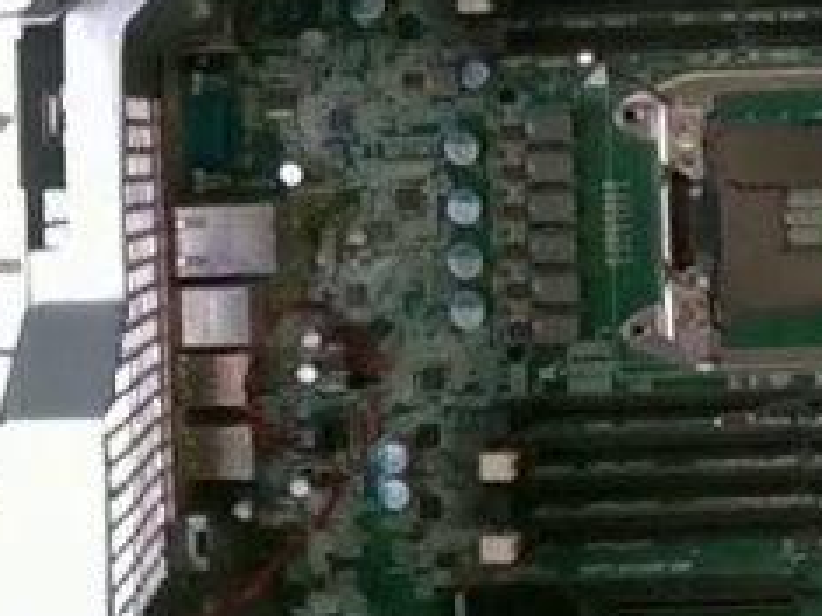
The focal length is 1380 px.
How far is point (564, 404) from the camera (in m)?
0.354
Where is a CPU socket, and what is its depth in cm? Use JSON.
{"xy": [809, 215], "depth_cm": 35.6}
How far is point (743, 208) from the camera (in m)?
0.356
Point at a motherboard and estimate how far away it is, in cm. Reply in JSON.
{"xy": [746, 253], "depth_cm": 35.6}
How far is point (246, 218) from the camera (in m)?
0.330
